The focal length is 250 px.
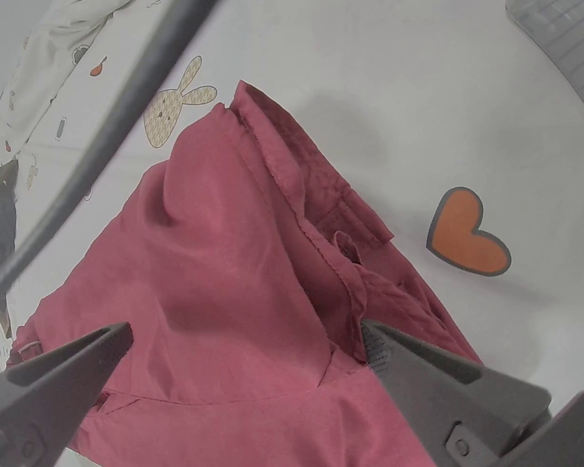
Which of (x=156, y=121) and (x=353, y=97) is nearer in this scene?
(x=353, y=97)

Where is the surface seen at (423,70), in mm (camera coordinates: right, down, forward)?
(75, -84, 113)

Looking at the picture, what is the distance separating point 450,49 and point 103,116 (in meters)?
0.33

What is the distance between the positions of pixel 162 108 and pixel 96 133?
12.6 cm

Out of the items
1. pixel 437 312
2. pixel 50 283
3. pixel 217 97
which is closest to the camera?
pixel 437 312

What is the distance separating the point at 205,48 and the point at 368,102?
0.14m

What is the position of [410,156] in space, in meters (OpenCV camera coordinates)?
(0.060, -0.036, 0.117)

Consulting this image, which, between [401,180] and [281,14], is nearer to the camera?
[401,180]

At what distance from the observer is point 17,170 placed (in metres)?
0.40

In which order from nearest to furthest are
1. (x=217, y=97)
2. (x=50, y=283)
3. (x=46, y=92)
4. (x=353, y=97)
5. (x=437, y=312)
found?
(x=437, y=312)
(x=353, y=97)
(x=217, y=97)
(x=50, y=283)
(x=46, y=92)

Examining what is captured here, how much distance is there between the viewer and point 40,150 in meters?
0.32

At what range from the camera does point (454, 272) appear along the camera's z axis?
0.356ft

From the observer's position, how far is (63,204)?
24.9cm

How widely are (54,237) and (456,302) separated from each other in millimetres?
444

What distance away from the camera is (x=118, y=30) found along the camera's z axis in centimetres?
22.4

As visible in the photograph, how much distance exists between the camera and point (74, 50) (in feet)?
0.85

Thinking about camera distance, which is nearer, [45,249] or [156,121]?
[156,121]

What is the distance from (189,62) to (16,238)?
2.035 ft

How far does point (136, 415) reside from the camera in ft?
0.46

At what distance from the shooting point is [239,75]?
15.2cm

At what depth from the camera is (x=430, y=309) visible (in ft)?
0.34

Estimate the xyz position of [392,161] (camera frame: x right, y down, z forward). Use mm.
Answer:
(51, -35, 120)
